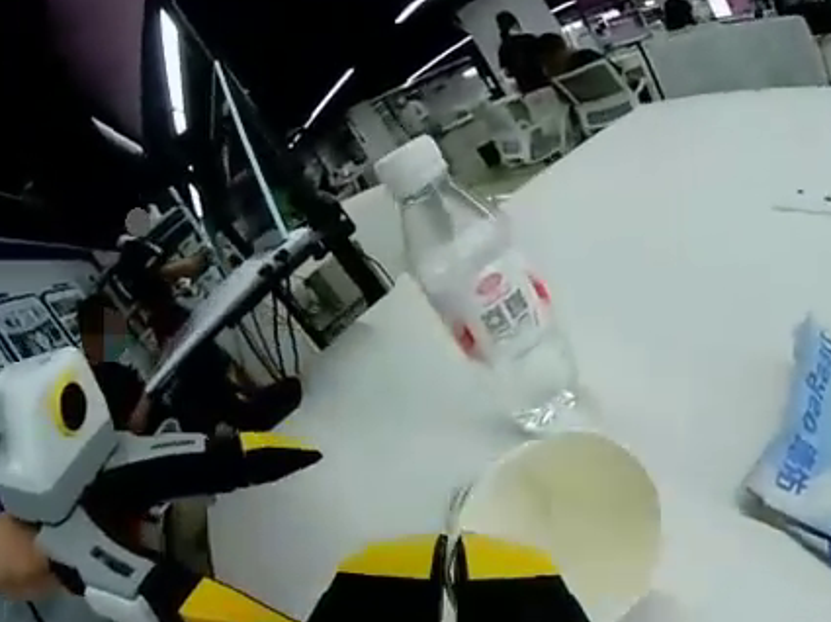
<question>Quick one: is the bottle at pixel (485, 292) under 0.9 inches wide? (Y/N)</question>
<answer>N</answer>
<question>Of the paper cup at pixel (571, 493) and the bottle at pixel (485, 292), which has the smaller depth?</question>
<answer>paper cup</answer>
<question>What's the spatial distance between the paper cup at pixel (571, 493) and the bottle at pixel (485, 292)? Give it in inches.</question>
<answer>4.2</answer>
